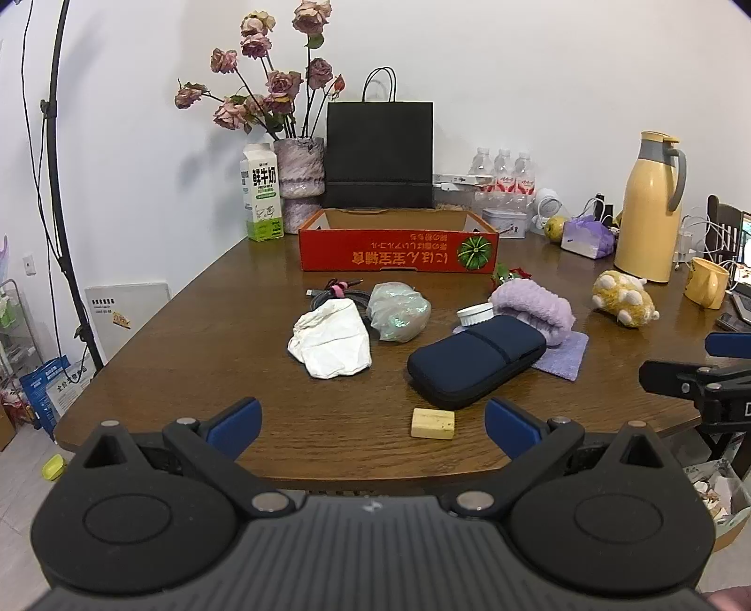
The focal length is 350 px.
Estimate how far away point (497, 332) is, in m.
0.321
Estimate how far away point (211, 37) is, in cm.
68.7
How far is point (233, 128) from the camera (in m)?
0.634
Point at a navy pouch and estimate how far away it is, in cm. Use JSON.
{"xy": [452, 372], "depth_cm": 28.0}
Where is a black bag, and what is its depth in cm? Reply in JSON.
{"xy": [379, 145], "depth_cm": 75.6}
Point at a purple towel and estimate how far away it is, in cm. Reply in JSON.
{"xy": [562, 361], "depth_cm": 31.7}
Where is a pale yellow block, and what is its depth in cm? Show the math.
Location: (428, 423)
Opposite edges: (411, 422), (454, 425)
Apparent size = sqrt((454 - 411)^2 + (425 - 422)^2) = 43 px
Actual size: about 3.1 cm
Depth = focal length * actual size / apparent size = 350 * 3.1 / 43 = 25.2 cm
